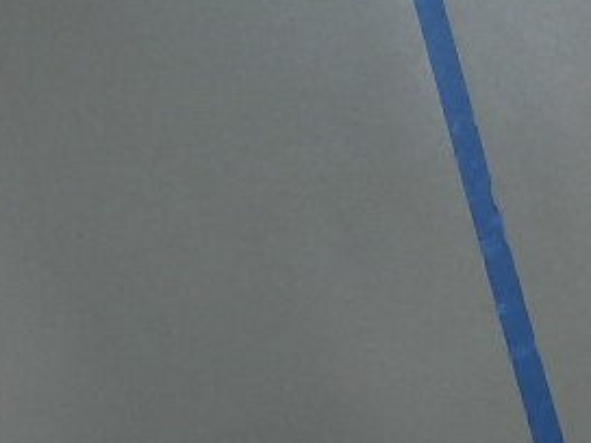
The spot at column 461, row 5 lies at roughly 0.365 m from the camera.
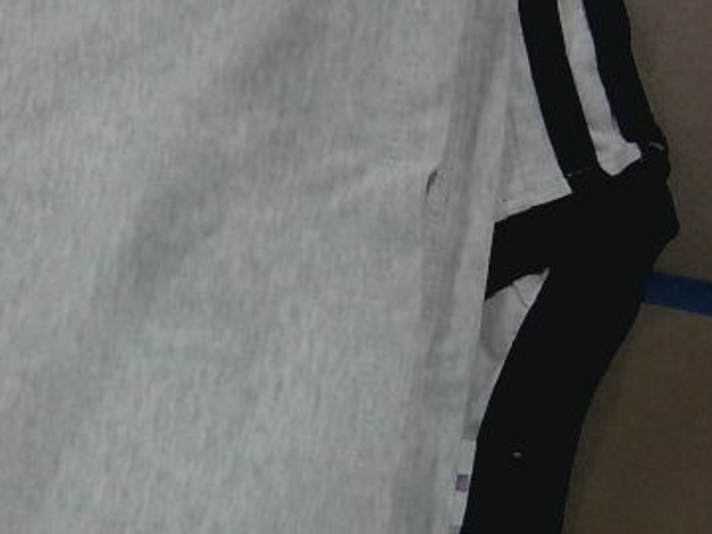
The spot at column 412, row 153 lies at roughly 0.281 m from the camera.
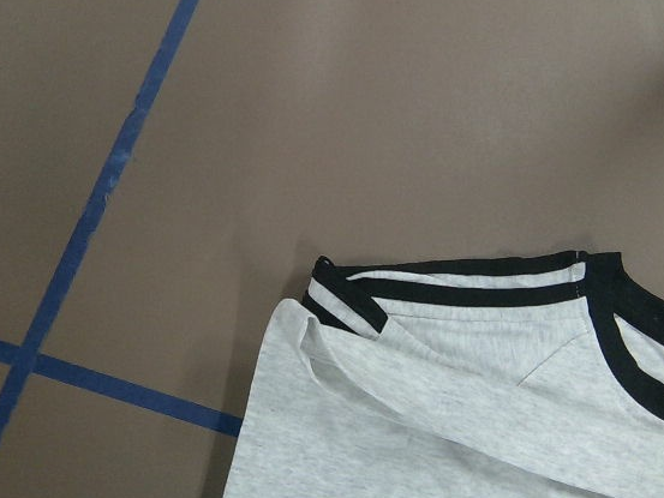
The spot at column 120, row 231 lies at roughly 0.297 m from the camera.
